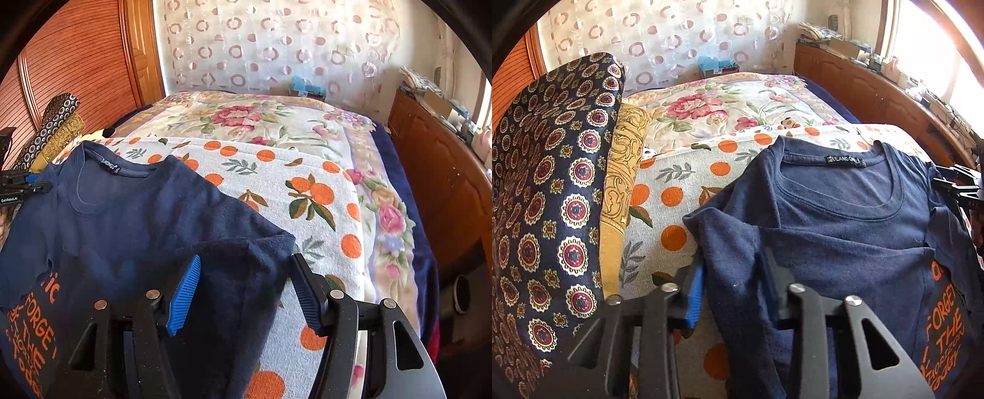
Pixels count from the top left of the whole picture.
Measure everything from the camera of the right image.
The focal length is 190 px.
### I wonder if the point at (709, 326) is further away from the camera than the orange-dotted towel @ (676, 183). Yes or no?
No.

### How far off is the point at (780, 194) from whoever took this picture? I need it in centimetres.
Approx. 14.6 cm.

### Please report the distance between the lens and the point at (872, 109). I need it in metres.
Approx. 1.002 m.

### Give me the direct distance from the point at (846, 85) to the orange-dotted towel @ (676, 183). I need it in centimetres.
Approx. 169.5 cm.

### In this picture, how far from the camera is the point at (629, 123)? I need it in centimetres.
Approx. 12.9 cm.

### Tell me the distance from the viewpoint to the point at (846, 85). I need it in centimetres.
Approx. 112.9 cm.

